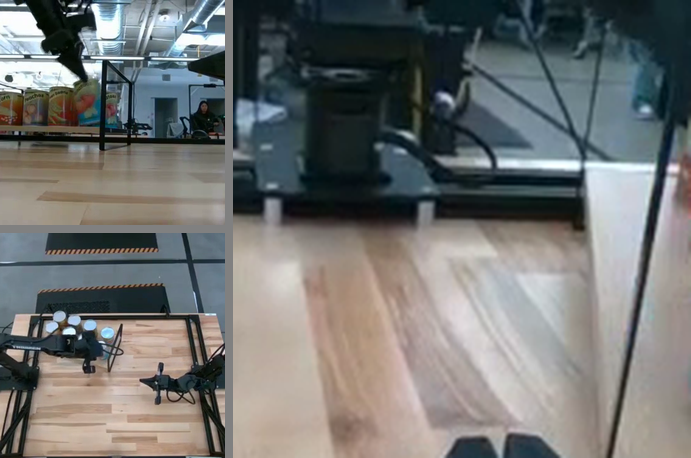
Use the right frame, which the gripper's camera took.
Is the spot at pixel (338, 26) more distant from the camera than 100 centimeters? no
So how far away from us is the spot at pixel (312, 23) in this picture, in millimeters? roughly 604 millimeters
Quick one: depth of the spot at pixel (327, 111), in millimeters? roughly 638 millimeters
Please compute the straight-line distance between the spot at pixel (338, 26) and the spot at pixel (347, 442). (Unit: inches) roughly 12.7 inches
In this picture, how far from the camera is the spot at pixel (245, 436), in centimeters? roughly 37.1 centimeters
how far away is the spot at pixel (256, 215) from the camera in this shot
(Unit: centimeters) roughly 64.2 centimeters
